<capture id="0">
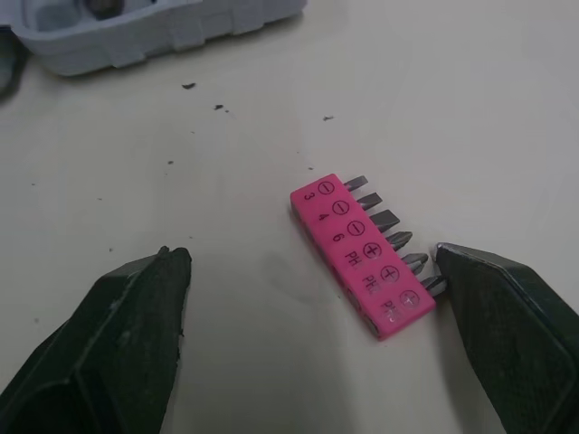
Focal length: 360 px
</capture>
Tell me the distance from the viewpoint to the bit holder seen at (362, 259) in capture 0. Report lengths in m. 0.093 m.
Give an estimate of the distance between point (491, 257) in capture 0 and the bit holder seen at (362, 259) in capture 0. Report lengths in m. 0.030 m.
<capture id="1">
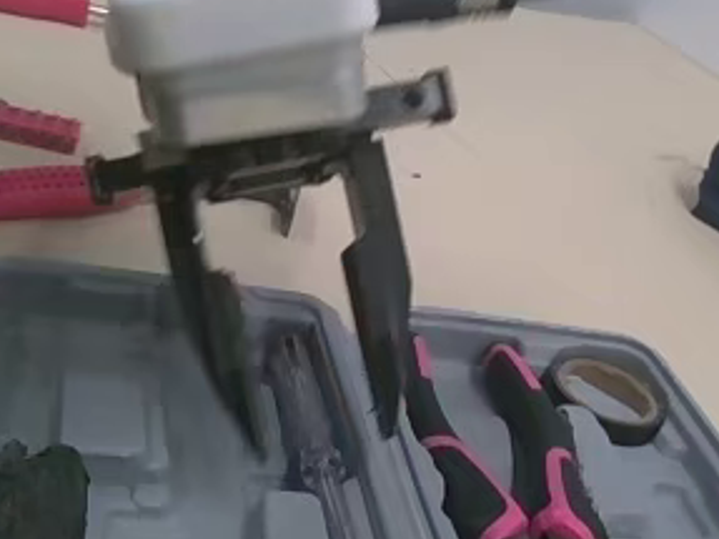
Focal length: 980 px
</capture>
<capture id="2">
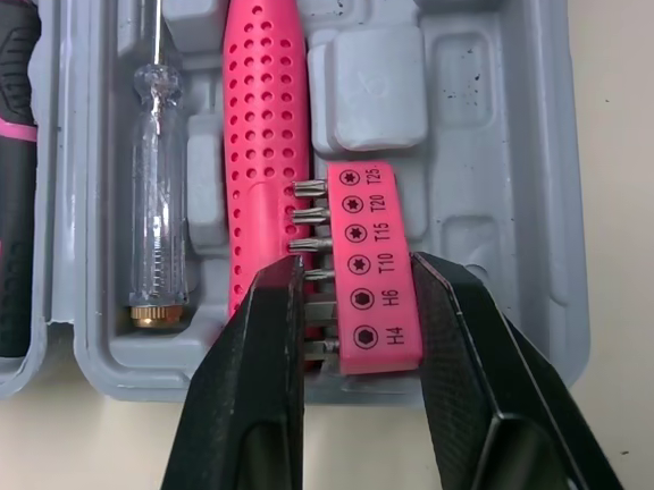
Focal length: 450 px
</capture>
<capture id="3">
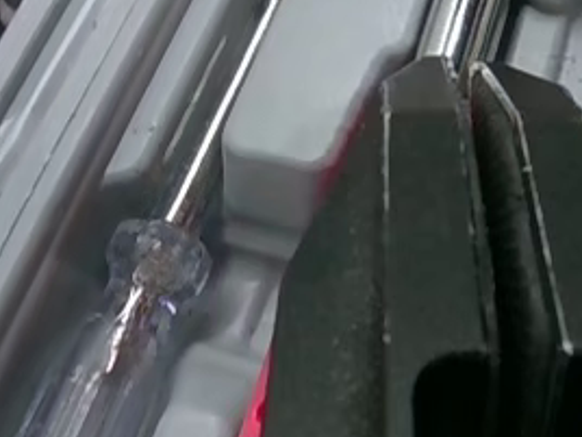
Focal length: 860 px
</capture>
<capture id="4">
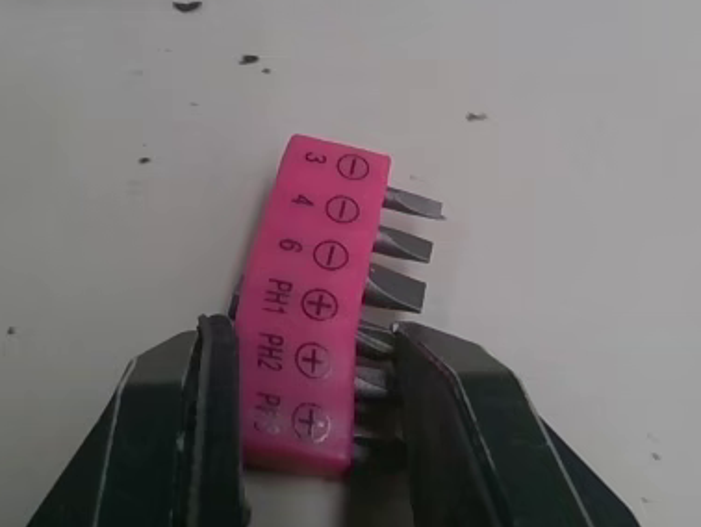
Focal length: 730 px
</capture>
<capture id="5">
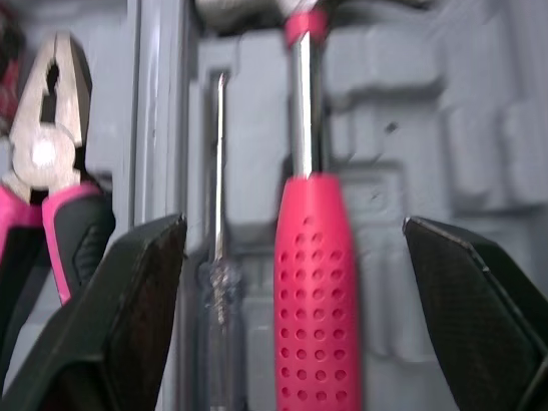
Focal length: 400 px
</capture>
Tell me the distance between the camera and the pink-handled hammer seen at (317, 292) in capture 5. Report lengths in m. 0.106 m.
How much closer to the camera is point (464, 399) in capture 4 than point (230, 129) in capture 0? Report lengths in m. 0.054 m.
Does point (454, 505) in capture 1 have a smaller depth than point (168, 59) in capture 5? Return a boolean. False
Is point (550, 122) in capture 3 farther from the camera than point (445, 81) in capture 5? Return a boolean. False
